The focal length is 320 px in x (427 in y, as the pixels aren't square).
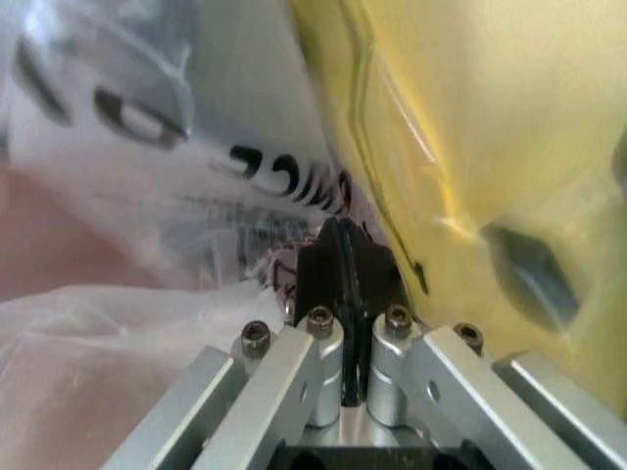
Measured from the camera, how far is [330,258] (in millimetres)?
115

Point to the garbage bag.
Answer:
(176, 127)
